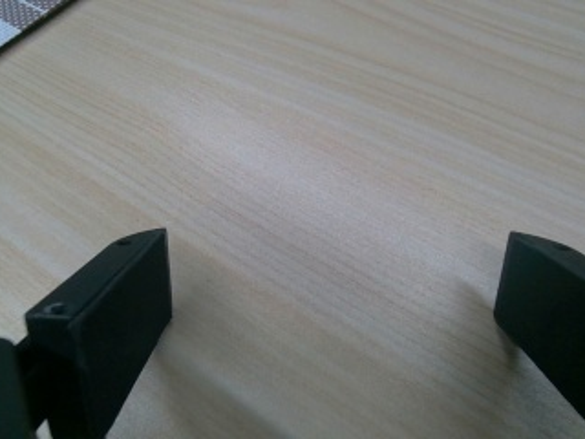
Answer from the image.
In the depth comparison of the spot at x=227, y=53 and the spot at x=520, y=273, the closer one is the spot at x=520, y=273.
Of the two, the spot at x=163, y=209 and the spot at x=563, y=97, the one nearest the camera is the spot at x=163, y=209.
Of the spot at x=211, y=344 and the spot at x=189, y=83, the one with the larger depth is the spot at x=189, y=83.
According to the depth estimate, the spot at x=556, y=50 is 15 centimeters from the camera.
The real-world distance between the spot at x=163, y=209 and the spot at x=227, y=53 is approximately 7 centimeters.
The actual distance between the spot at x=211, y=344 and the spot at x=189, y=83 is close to 9 centimeters.
